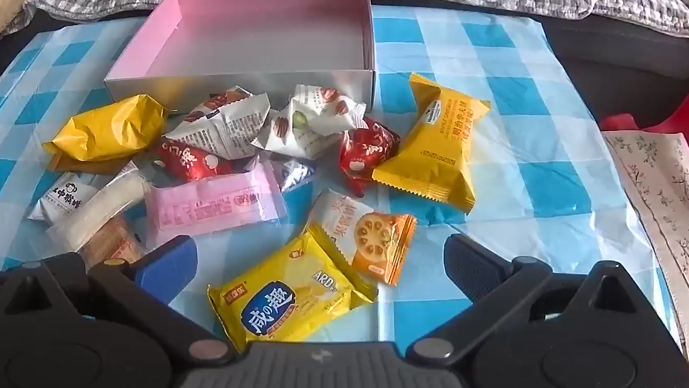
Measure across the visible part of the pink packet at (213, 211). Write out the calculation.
Actual span: about 3.5 cm
Endpoints: (206, 178), (218, 230)
Span in the image = sqrt((218 - 206)^2 + (230 - 178)^2) = 53 px
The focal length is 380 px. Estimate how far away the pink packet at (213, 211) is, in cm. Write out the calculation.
Depth = focal length * actual span / span in the image = 380 * 3.5 / 53 = 25.1 cm
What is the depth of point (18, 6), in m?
0.48
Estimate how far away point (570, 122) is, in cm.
31.1
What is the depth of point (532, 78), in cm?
35.3
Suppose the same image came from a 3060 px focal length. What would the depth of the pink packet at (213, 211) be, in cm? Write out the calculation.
Depth = focal length * actual span / span in the image = 3060 * 3.5 / 53 = 202.1 cm
